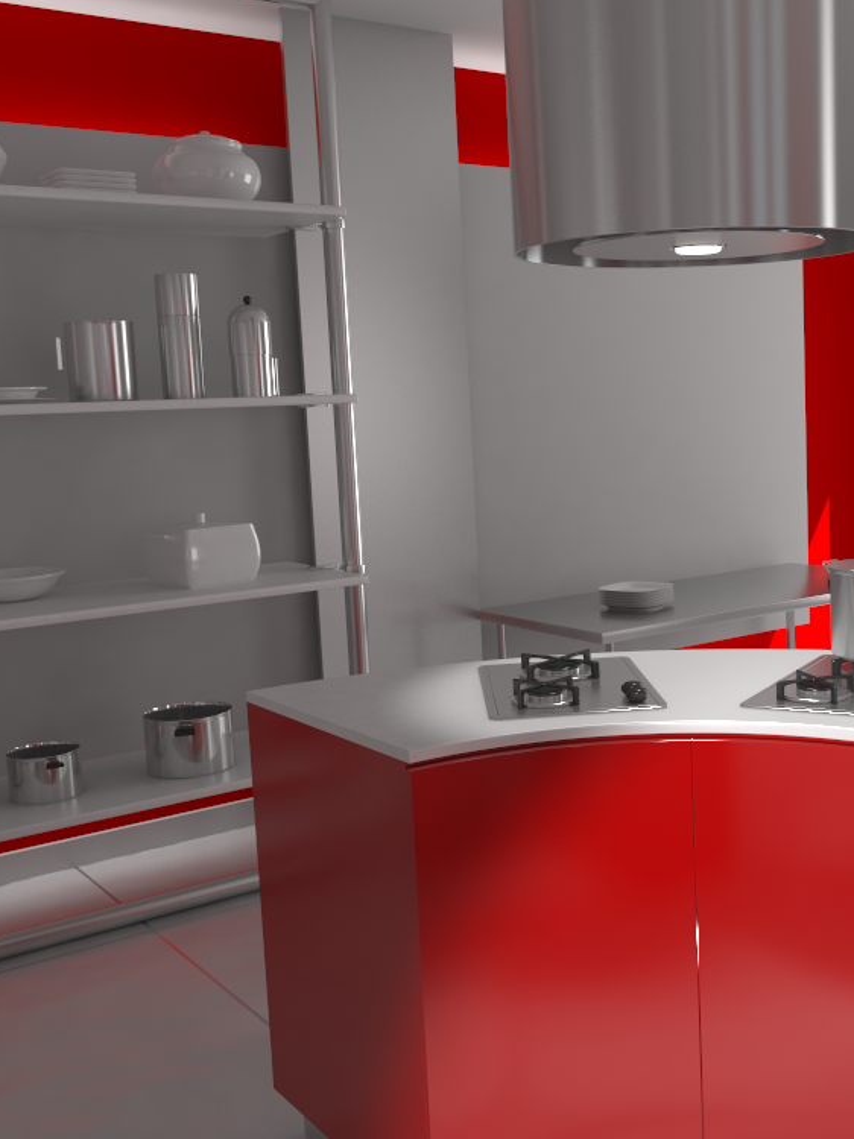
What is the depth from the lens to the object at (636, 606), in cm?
460.1
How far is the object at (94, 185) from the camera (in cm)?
350.9
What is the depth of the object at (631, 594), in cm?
459.8
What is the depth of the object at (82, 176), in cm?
350.6
